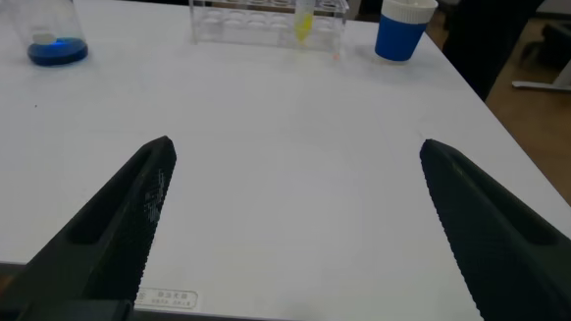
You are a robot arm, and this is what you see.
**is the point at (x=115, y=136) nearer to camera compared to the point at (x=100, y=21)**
yep

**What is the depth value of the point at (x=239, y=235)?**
25.9 centimeters

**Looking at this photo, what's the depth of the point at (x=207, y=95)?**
40.0 centimeters

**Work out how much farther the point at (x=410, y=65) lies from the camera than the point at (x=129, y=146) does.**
19.4 centimeters

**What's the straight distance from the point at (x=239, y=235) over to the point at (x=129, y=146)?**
15.6 centimeters

